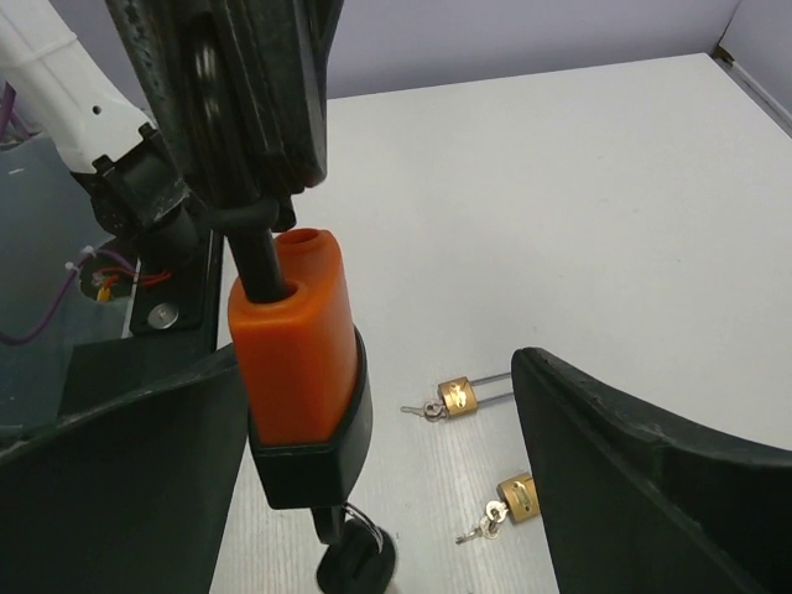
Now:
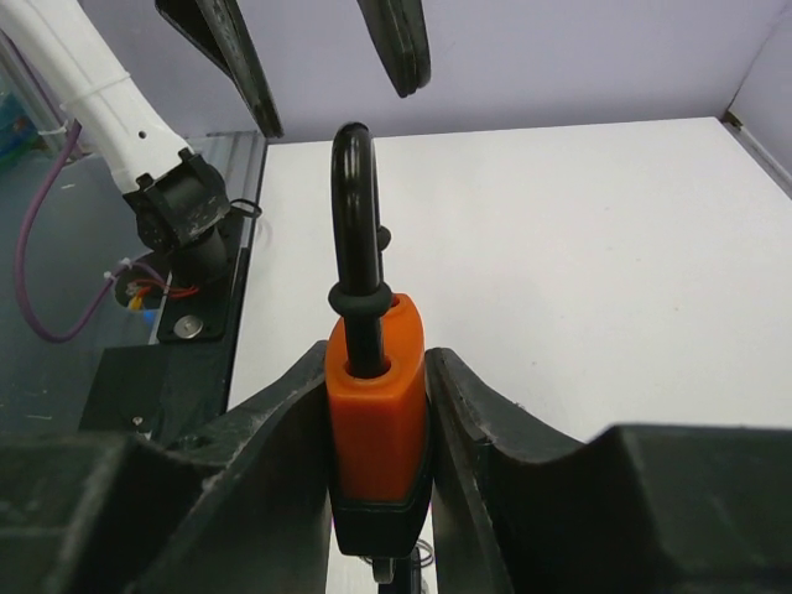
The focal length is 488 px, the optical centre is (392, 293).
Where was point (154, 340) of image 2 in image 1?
[127, 333]
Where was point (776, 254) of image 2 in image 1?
[777, 195]
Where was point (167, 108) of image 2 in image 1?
[118, 77]
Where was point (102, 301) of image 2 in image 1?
[66, 294]
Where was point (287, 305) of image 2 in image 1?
hidden
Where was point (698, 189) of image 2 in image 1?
[693, 132]
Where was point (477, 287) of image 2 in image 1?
[469, 251]
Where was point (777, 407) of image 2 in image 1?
[788, 356]
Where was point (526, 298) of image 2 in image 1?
[522, 260]
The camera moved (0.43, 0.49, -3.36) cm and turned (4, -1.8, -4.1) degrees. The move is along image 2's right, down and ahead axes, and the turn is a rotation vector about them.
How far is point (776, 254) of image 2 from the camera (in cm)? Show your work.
In image 1: (777, 195)
Lens distortion: small
Corrected for the turn = (777, 195) rotated by (-4, 1.8, 4.1) degrees = (804, 257)
Shift in x = 804 - 776 = 28 px
Pixels from centre = 804 - 392 = 412 px
Depth = (focal length * move right - pixels from centre * move ahead) / shift = (488 * 0.43 - 412 * (-3.36)) / 28 = (209.84 - (-1384.32)) / 28 = 1594.16 / 28 = 56.9 cm
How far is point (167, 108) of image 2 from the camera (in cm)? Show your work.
In image 1: (118, 77)
Lens distortion: small
Corrected for the turn = (118, 77) rotated by (-4, 1.8, 4.1) degrees = (159, 102)
Shift in x = 159 - 167 = -8 px, too small to triangulate
Depth ~ 72.2 cm
